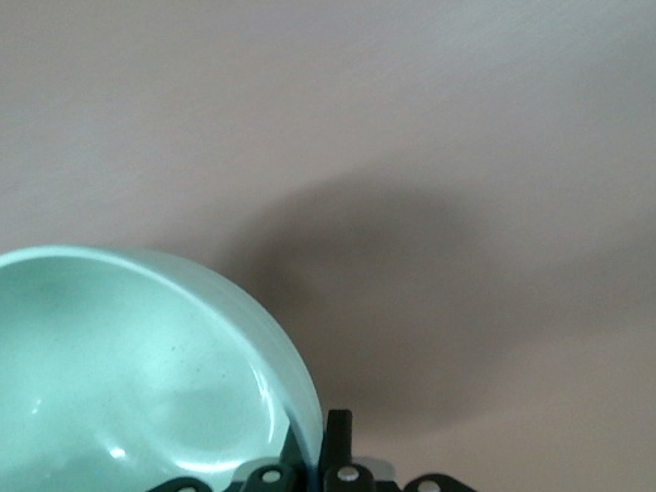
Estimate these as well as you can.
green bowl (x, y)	[125, 392]
